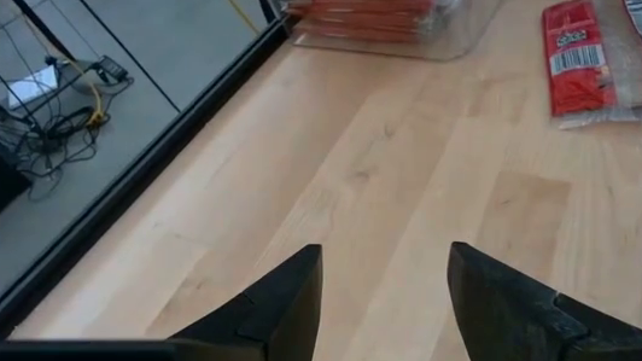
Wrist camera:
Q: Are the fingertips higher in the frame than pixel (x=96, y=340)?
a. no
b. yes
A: b.
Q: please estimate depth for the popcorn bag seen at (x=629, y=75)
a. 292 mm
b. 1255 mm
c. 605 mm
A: a.
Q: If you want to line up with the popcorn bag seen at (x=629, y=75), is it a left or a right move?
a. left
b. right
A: b.
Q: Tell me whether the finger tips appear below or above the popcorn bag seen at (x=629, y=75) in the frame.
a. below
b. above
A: a.
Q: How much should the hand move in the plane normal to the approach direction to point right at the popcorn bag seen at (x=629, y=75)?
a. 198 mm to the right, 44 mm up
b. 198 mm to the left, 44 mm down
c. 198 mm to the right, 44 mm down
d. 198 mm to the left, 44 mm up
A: a.
